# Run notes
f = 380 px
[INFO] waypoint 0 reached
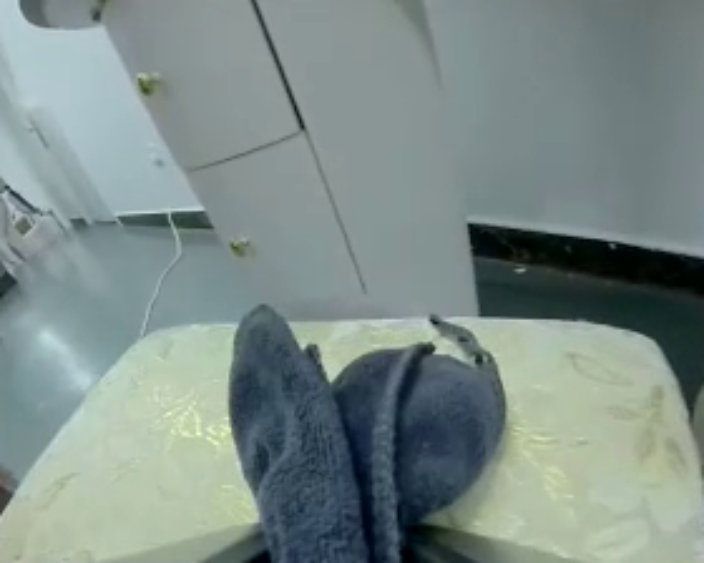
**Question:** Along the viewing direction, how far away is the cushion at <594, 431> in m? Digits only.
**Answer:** 0.11

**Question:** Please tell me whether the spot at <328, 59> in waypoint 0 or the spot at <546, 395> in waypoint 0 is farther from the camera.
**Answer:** spot at <328, 59> in waypoint 0

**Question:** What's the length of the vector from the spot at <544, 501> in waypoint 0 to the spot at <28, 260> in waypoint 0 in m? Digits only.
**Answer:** 4.30

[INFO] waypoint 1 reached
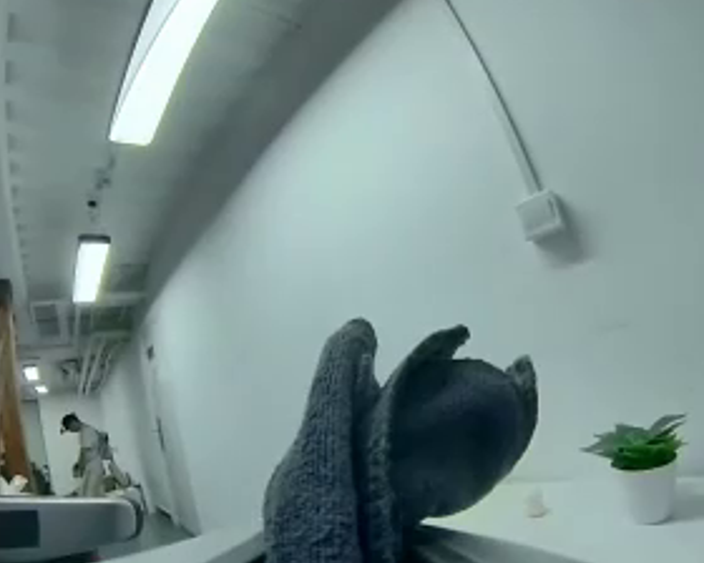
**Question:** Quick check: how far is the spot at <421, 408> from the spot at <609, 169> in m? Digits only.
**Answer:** 0.79

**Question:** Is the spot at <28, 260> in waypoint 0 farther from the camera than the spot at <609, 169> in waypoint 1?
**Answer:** yes

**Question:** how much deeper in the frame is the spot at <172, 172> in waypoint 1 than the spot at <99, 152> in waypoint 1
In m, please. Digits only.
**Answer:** 0.39

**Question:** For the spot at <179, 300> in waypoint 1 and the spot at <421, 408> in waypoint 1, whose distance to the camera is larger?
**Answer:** spot at <179, 300> in waypoint 1

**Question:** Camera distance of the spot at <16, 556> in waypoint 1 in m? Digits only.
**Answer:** 0.11

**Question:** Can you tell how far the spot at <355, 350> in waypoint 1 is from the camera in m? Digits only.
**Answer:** 0.11

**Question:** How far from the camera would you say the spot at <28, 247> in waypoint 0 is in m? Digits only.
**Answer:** 3.20

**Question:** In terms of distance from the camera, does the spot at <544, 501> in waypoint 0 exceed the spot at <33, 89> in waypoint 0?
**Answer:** no

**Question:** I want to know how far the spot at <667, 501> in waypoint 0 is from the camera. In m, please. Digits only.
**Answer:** 0.09

